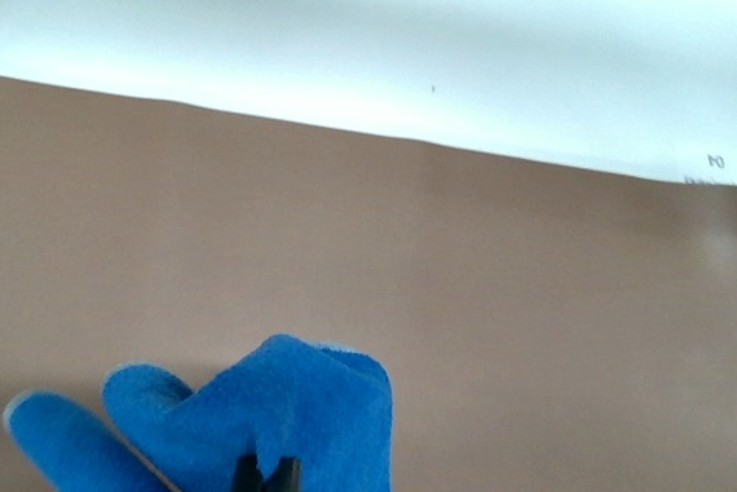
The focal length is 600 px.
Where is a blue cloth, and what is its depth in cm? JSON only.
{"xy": [307, 401], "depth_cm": 17.5}
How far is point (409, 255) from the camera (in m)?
0.46
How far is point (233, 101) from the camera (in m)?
0.47
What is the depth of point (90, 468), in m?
0.18
